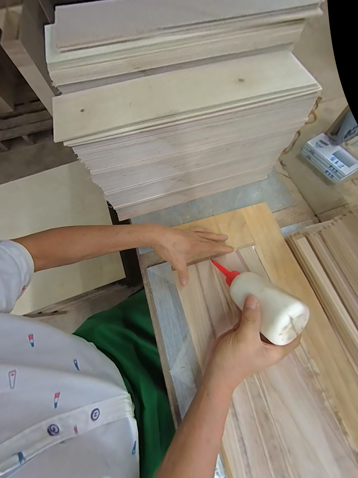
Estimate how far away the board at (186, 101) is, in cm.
25.2
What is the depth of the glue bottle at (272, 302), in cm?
26.7
